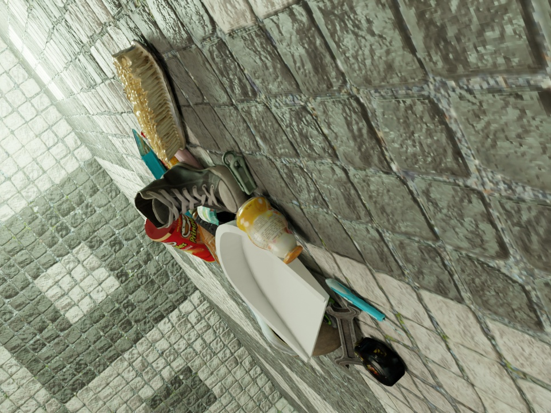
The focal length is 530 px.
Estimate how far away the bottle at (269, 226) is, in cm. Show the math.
Opposite edges: (243, 203), (297, 257)
Physical size across the view ≈ 11.5 cm
Apparent size = sqrt((297 - 243)^2 + (257 - 203)^2) = 76 px
Distance from the camera = focal length * physical size / apparent size = 530 * 11.5 / 76 = 80.2 cm
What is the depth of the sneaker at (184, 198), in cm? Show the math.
Opposite edges: (134, 205), (239, 185)
Physical size across the view ≈ 18.7 cm
Apparent size = sqrt((239 - 134)^2 + (205 - 185)^2) = 107 px
Distance from the camera = focal length * physical size / apparent size = 530 * 18.7 / 107 = 92.6 cm
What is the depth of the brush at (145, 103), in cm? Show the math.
Opposite edges: (120, 50), (171, 165)
Physical size across the view ≈ 21.0 cm
Apparent size = sqrt((171 - 120)^2 + (165 - 50)^2) = 126 px
Distance from the camera = focal length * physical size / apparent size = 530 * 21.0 / 126 = 88.3 cm
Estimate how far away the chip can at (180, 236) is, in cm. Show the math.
Opposite edges: (145, 220), (215, 247)
Physical size across the view ≈ 17.5 cm
Apparent size = sqrt((215 - 145)^2 + (247 - 220)^2) = 75 px
Distance from the camera = focal length * physical size / apparent size = 530 * 17.5 / 75 = 123.7 cm
